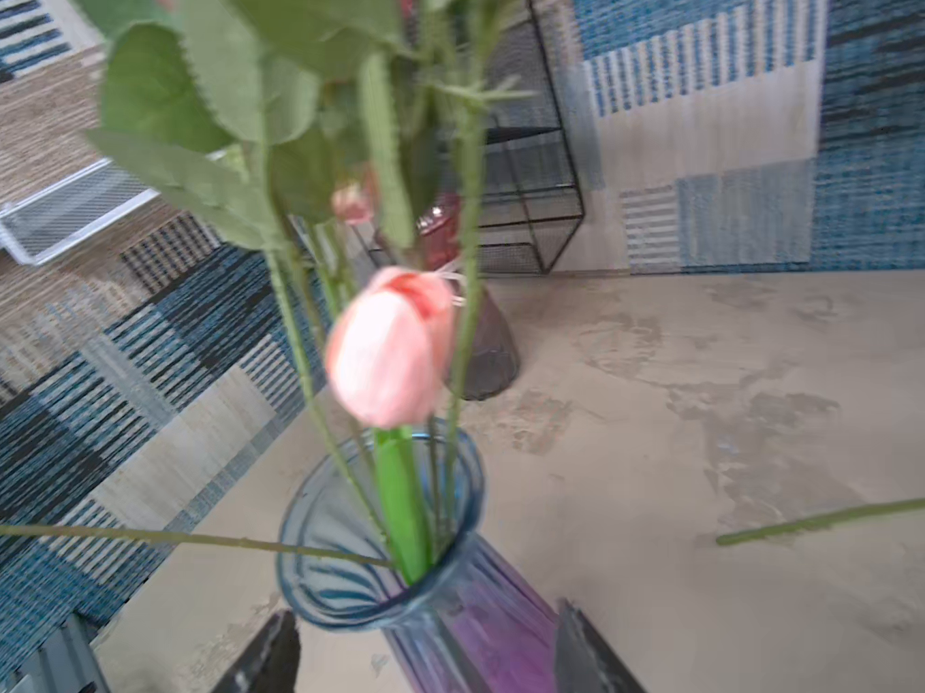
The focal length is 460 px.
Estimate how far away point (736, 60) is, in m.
0.45
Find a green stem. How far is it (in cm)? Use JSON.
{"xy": [853, 515], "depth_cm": 31.5}
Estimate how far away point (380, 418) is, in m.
0.12
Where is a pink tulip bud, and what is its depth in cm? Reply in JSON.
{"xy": [390, 337], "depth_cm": 11.1}
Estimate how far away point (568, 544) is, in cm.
38.9
